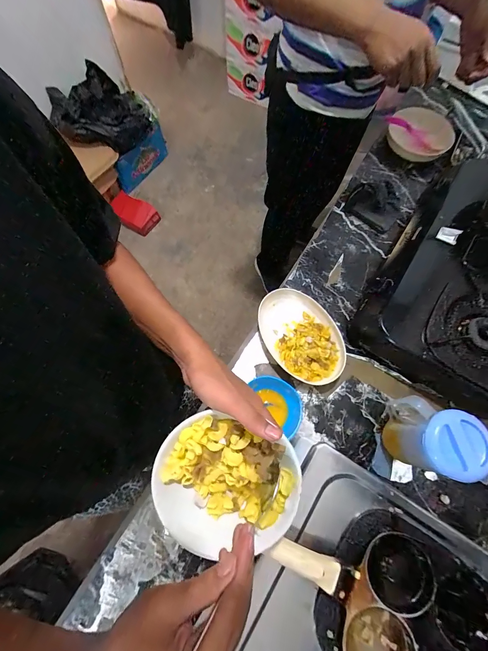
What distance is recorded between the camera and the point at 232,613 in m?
0.209

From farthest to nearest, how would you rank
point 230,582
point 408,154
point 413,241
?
1. point 408,154
2. point 413,241
3. point 230,582

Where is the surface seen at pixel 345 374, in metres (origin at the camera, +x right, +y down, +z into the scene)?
(0.231, 0.112, 0.662)

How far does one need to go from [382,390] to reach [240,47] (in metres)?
2.626

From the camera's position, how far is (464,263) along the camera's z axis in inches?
25.14

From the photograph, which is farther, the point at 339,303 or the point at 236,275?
the point at 236,275

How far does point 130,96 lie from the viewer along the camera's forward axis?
1.754 metres

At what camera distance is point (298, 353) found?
64.1 centimetres

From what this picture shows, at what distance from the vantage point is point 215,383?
0.302 metres

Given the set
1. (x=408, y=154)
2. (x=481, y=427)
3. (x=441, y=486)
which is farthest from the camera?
(x=408, y=154)

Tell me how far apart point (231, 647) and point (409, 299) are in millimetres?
616

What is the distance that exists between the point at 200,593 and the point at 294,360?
1.509ft

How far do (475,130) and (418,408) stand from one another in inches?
40.01

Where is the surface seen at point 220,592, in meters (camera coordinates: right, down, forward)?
(-0.018, 0.198, 0.214)

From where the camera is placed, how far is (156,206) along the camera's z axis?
1896 millimetres

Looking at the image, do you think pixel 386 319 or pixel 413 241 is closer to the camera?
pixel 386 319

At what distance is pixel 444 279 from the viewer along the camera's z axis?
623 mm

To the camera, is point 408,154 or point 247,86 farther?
point 247,86

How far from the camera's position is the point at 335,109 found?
2.464 feet

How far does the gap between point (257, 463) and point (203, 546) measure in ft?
0.345

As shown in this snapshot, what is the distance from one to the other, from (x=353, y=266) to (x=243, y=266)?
1.052m

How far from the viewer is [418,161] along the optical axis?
2.935ft

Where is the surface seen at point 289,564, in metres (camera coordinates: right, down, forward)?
(0.061, 0.320, 0.387)
